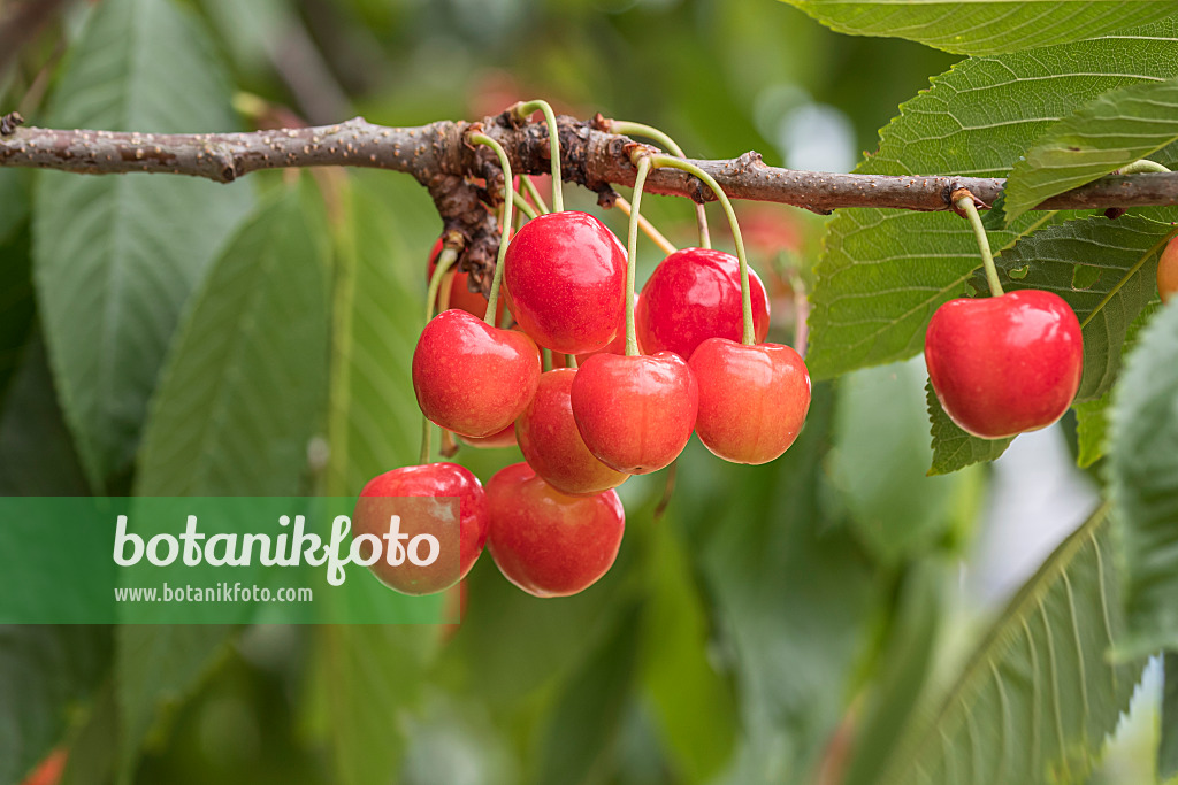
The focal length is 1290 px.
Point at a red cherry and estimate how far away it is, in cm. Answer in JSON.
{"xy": [1004, 361], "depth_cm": 17.7}
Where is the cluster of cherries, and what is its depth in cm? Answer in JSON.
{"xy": [586, 398], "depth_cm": 18.3}
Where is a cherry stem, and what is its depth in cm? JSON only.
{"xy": [430, 300], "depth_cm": 21.3}
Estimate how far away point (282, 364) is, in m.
0.295
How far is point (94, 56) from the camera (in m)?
0.311
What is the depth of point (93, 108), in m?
0.304
